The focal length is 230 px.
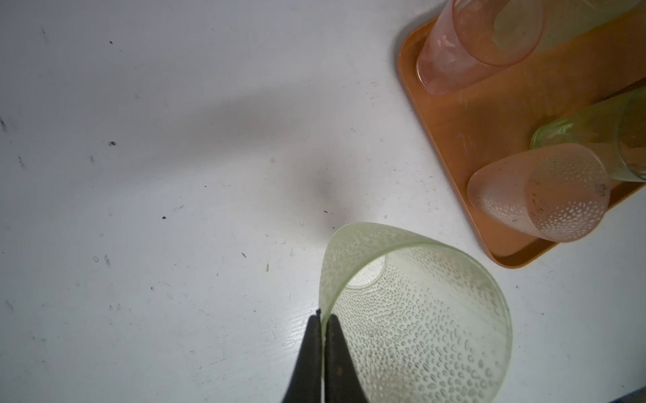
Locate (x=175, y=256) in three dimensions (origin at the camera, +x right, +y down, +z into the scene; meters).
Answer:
(-0.151, 0.058, 0.233)

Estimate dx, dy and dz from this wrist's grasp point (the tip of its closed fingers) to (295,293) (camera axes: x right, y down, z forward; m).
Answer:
(-0.028, 0.047, 0.151)

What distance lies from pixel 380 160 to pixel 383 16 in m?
0.145

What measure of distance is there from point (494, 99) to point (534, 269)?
19.3 centimetres

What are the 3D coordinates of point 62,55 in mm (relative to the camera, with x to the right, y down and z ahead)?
(-252, -127, 219)

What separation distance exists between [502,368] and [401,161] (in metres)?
0.188

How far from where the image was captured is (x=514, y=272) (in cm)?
26.6

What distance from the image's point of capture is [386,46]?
9.66 inches

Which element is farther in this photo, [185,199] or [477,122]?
[477,122]

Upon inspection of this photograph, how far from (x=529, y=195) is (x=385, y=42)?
19.3cm

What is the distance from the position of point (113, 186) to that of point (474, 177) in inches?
14.72

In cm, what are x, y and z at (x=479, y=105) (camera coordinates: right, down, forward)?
(17.6, -9.4, 25.2)

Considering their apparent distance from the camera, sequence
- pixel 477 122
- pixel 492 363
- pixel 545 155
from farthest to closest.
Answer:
pixel 477 122 > pixel 545 155 > pixel 492 363

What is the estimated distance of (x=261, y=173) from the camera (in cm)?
23.8

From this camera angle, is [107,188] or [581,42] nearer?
[107,188]

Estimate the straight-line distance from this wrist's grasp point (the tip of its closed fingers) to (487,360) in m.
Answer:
0.075

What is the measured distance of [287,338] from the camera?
0.805 feet

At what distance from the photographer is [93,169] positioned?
0.736ft

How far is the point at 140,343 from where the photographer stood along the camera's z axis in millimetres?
232

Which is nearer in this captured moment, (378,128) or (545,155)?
(545,155)

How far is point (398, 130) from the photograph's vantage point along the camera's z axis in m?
0.249

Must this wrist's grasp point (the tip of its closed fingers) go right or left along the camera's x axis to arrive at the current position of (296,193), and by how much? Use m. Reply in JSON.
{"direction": "left", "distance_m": 0.026}

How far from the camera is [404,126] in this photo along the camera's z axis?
0.249 m

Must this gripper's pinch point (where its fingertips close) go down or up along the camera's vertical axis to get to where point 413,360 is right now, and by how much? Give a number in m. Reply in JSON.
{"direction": "down", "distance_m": 0.031}

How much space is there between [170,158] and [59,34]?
151mm

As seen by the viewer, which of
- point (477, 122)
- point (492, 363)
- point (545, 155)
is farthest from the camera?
point (477, 122)

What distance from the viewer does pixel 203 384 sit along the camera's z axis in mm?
239
